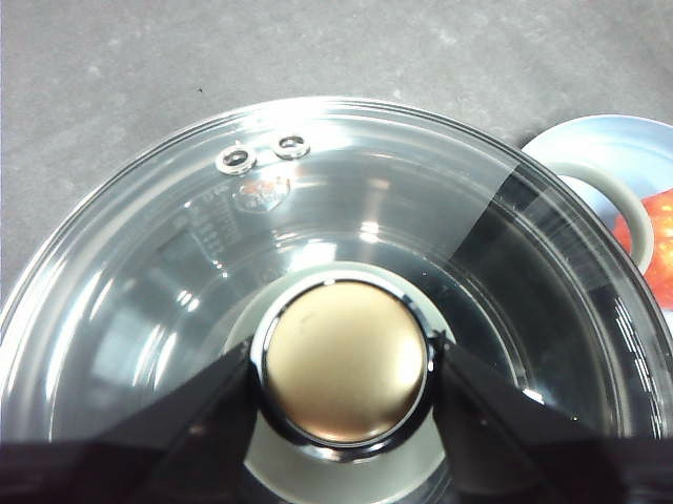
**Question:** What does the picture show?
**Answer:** A close view from above of a clear pot lid with a round gold-toned knob, on a pot with a pale side handle, with a light blue dish holding something red partly visible on the right, all on a grey surface.

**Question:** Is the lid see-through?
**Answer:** Yes, it's transparent.

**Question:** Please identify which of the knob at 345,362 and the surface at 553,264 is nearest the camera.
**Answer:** The knob at 345,362

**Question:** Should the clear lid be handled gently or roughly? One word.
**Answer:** Gently

